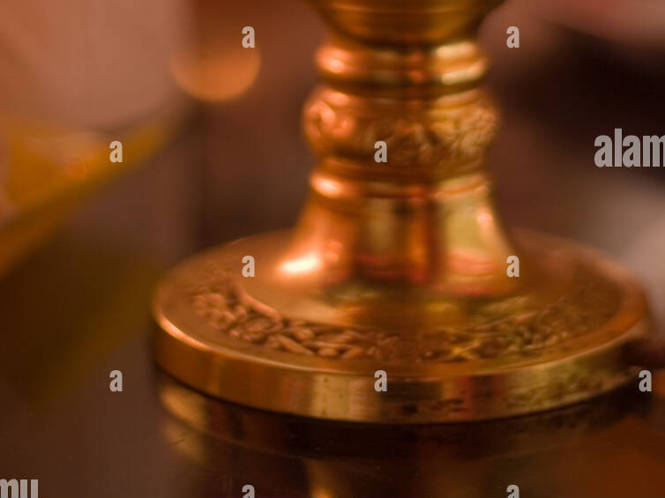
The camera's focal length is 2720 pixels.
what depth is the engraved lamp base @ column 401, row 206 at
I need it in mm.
It's 499 mm away.
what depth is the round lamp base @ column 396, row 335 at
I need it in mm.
It's 488 mm away.
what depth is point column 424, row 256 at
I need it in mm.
It's 499 mm away.
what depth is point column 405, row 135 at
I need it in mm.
It's 496 mm away.
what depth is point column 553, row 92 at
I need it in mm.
It's 657 mm away.
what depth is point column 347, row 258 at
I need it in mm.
It's 501 mm away.
